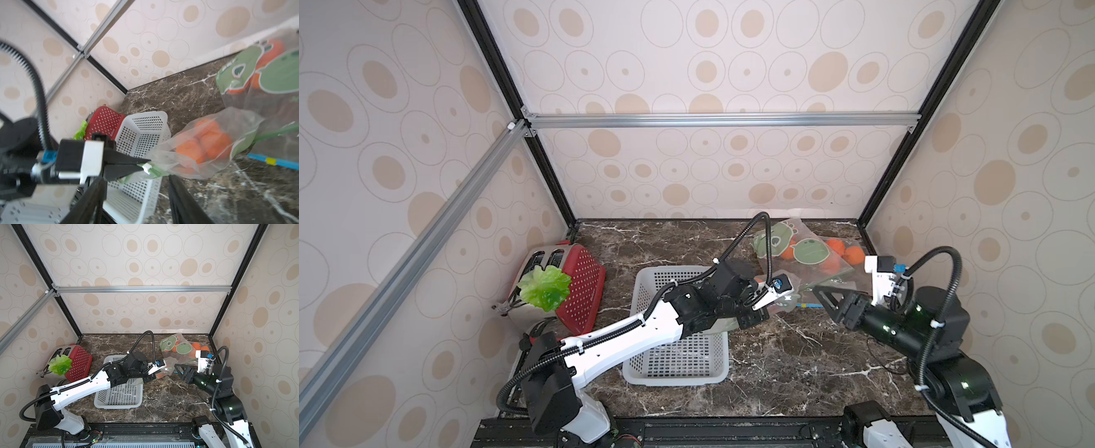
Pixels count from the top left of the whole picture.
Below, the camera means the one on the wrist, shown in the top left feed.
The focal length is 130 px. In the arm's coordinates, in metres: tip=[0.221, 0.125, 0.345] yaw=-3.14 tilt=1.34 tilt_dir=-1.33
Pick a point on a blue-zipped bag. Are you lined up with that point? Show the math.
Blue-zipped bag: at (277, 162)
Going straight down, the gripper lands at: (247, 223)
Error right in the picture ≈ 0.104 m
Error up in the picture ≈ 0.081 m
Picture right, in the arm's axes = (cos(yaw), sin(yaw)) = (cos(-3.14), sin(-3.14)) = (-1.000, -0.002)
Picture up, in the arm's axes = (-sin(yaw), cos(yaw)) = (0.002, -1.000)
Move = error right × picture right + error up × picture up = 0.104 × (-1.000, -0.002) + 0.081 × (0.002, -1.000) = (-0.104, -0.081) m
Goal = tip + move = (0.221, 0.125) + (-0.104, -0.081) = (0.117, 0.044) m
Distance to move = √((-0.104)² + (-0.081)²) = 0.132 m
Lined up (within 0.02 m)? 0.132 ≥ 0.02, so no
